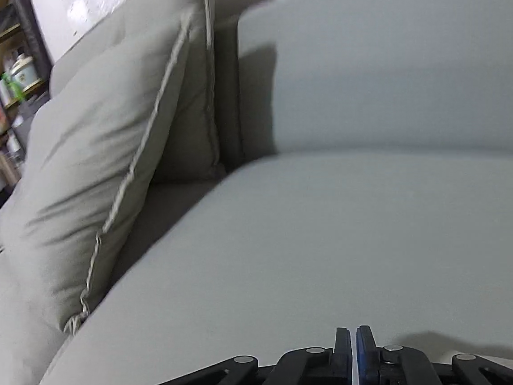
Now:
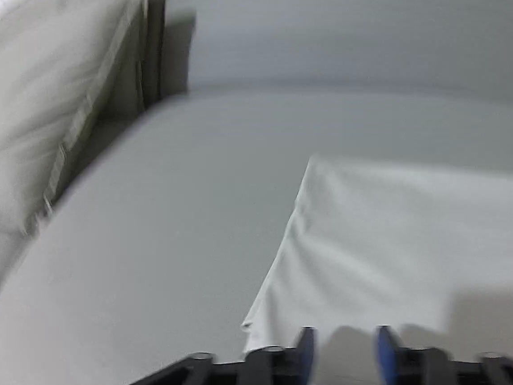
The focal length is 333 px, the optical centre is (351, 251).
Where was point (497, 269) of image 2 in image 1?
out of view
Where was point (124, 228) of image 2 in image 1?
[138, 382]
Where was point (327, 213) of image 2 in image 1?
out of view
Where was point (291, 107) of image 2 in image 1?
[395, 188]
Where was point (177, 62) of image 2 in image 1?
[257, 109]
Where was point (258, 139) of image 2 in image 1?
[336, 253]
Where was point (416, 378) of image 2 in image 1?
on the gripper
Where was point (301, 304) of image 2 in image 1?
out of view
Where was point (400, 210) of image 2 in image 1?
out of view
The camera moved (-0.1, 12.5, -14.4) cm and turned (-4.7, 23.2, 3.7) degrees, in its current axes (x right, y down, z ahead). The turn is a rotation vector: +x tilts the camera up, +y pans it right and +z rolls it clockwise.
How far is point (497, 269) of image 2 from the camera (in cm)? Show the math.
Same point in image 1: out of view, so can't triangulate
Depth ≈ 23.7 cm
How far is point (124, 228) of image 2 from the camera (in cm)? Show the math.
Same point in image 1: (138, 382)
Lens distortion: too large to triangulate
Depth ≈ 27.7 cm
